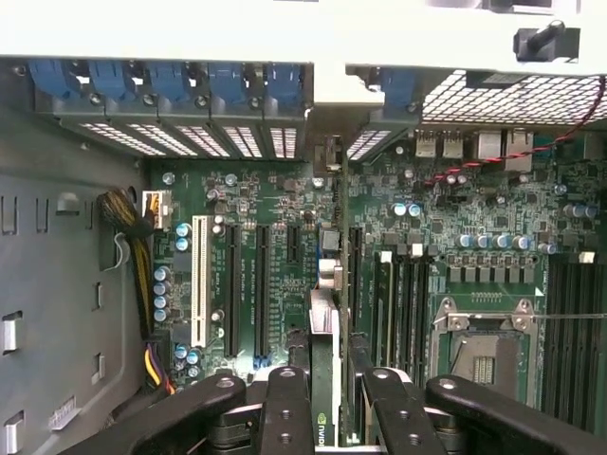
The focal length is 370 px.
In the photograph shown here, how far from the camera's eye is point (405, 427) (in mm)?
78

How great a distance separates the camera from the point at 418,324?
0.256 metres

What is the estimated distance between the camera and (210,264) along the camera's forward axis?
0.247 metres

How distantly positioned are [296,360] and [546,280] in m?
0.223

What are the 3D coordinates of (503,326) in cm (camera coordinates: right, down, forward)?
(14.1, 6.6, 26.0)

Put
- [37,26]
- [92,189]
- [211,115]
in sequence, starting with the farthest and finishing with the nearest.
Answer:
[92,189] → [211,115] → [37,26]

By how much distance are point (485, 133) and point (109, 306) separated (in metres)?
0.244

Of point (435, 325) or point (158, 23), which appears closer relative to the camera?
point (158, 23)

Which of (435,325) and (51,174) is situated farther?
(435,325)

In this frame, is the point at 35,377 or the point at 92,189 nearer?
the point at 35,377

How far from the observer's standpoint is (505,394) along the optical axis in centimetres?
26.1

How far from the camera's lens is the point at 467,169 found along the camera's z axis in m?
0.253

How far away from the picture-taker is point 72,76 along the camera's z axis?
0.434ft

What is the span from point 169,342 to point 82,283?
0.089 metres

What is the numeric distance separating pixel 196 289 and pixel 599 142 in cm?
27.2

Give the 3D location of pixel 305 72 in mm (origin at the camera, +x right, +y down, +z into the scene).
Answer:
(1, -57, 133)

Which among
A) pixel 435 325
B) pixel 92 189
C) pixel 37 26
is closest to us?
pixel 37 26

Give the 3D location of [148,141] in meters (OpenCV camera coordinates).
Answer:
(-0.080, -0.047, 0.193)

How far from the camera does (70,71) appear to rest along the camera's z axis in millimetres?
131

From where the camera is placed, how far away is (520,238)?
252mm

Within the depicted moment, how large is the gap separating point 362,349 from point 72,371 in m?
0.138

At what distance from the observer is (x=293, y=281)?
10.04 inches

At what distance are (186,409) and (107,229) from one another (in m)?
0.150
